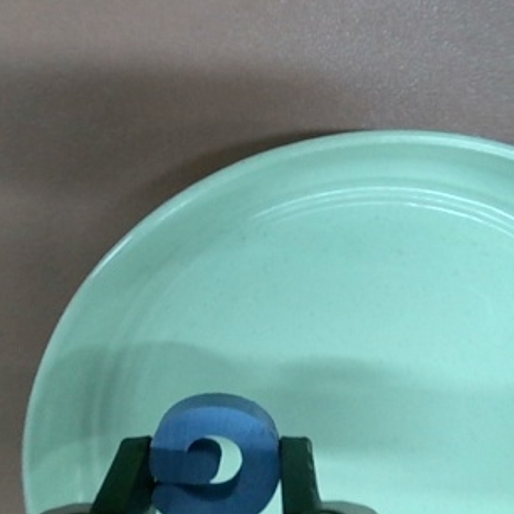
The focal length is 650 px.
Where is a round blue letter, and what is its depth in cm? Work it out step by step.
Position in the image: (204, 484)
Edge pixels: (148, 461), (279, 461)
Size in the image = 279 - 148 = 131 px
True size ≈ 3.0 cm
Distance from the camera = focal length * true size / size in the image = 650 * 3.0 / 131 = 14.9 cm
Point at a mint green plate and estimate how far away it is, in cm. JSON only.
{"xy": [472, 266], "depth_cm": 18.4}
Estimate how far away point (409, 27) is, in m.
0.173
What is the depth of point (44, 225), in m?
0.188
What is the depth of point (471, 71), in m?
0.175
